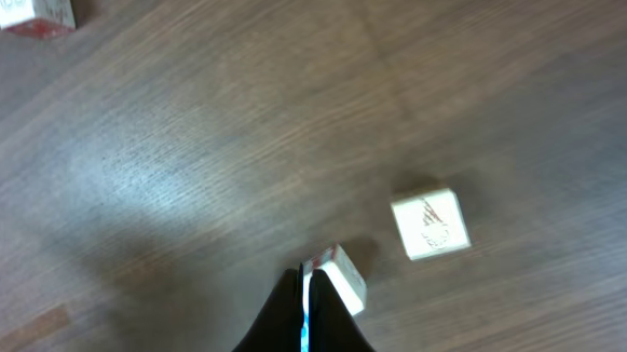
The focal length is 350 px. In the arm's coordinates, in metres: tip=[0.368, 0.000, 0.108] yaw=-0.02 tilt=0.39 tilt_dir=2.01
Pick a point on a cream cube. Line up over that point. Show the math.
Cream cube: pixel (427, 213)
Where the gripper would land: (342, 199)
Gap right in the image ~ 0.045 m
Gap up in the image ~ 0.001 m
Image right, in the arm's axes = (cos(yaw), sin(yaw)) = (cos(-0.02), sin(-0.02)) = (1.000, -0.020)
Image up, in the arm's axes = (-sin(yaw), cos(yaw)) = (0.020, 1.000)
Move = gap right * image right + gap up * image up = 0.045 * (1.000, -0.020) + 0.001 * (0.020, 1.000) = (0.045, 0.000) m
New position = tip + move = (0.368, 0.000) + (0.045, 0.000) = (0.413, 0.000) m
Distance to move = sqrt(0.045**2 + 0.000**2) = 0.045 m
Already lined up (within 0.02 m)? 0.045 >= 0.02, so no
